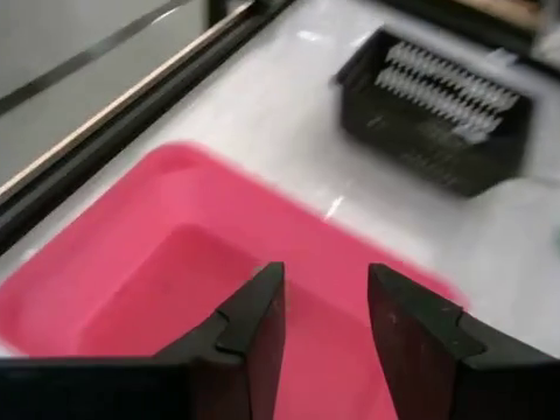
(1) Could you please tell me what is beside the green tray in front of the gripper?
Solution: The tray in front of the gripper is actually pink, and a dark container sits beyond it on the surface.
(2) the pink bin at (151, 268) or the surface at (504, 246) nearer to camera
Solution: The pink bin at (151, 268).
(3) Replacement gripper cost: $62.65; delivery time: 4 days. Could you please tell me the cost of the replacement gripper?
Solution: $62.65
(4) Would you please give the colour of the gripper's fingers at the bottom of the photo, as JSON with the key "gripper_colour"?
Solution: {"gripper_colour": "black"}
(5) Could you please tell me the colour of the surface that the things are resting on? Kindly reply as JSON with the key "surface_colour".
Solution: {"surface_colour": "white"}
